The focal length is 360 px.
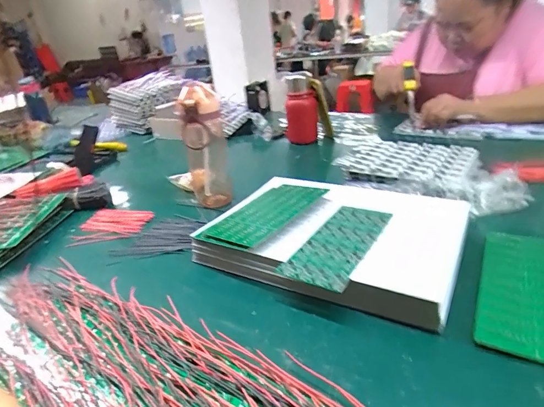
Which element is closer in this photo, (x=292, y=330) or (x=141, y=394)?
(x=141, y=394)

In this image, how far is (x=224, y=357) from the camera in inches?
13.37

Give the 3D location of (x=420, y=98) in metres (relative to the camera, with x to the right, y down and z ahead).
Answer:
(0.493, -0.347, 1.190)

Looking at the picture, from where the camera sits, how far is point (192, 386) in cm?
31.6

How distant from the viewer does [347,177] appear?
0.730 m

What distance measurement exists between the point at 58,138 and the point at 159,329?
96.0 centimetres

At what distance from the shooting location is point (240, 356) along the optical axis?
33.9 cm

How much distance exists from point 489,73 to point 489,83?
0.033m

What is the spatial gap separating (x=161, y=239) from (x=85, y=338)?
21.2 centimetres

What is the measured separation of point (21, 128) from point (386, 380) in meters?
1.443

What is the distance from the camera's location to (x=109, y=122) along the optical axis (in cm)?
128.0

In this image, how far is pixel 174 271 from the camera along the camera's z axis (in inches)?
19.03

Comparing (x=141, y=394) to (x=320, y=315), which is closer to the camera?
(x=141, y=394)

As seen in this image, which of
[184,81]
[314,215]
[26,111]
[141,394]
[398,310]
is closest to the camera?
[141,394]

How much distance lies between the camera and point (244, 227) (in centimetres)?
48.6

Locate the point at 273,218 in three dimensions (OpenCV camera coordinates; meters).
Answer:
(0.003, 0.020, 0.503)

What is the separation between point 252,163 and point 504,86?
77.3 centimetres

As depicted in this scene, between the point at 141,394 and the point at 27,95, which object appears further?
the point at 27,95

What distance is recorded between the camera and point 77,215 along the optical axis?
693 millimetres

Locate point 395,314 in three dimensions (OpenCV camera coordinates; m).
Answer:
(0.127, 0.115, 0.370)

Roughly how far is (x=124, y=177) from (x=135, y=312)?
0.975 m

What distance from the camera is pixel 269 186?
24.84 inches

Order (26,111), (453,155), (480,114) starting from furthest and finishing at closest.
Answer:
(26,111), (480,114), (453,155)
